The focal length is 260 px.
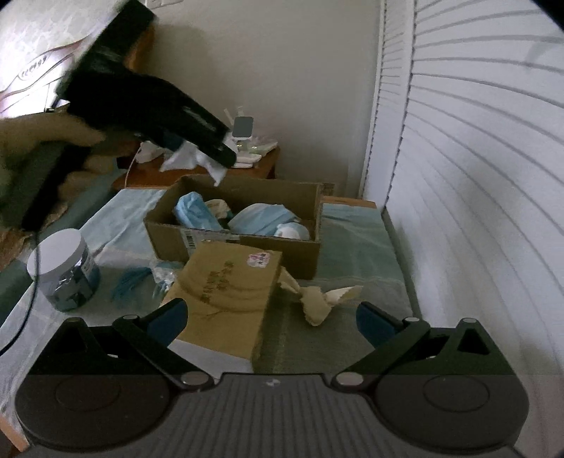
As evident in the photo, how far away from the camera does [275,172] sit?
1.026 metres

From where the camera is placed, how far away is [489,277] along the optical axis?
16.5 centimetres

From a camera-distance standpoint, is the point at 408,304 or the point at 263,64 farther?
the point at 263,64

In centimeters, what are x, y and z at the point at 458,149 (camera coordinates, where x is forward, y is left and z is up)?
(22.6, -19.8, 10.2)

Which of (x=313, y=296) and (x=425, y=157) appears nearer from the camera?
(x=313, y=296)

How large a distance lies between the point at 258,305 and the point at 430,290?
0.208 m

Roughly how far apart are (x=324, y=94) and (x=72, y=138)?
34.85 inches

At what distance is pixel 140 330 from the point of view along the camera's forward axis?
7.7cm

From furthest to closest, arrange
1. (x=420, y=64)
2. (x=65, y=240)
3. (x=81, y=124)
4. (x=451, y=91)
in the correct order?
(x=420, y=64), (x=65, y=240), (x=451, y=91), (x=81, y=124)

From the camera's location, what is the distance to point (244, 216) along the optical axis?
1.170 feet

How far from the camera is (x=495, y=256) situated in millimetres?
161

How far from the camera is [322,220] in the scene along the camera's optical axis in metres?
0.426

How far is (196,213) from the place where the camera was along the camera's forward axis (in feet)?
1.096

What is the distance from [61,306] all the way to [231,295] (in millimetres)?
252

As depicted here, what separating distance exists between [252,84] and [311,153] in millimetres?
346

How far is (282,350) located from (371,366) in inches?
7.90

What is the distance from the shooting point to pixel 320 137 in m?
0.917

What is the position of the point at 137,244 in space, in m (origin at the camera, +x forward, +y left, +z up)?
(0.374, 0.223, -0.004)

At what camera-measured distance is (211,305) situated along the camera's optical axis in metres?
0.215

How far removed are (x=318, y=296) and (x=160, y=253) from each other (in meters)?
0.220

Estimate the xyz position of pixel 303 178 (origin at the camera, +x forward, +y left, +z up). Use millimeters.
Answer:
(1032, -101, 255)

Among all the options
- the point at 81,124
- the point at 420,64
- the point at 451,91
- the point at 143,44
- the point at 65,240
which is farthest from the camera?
the point at 143,44
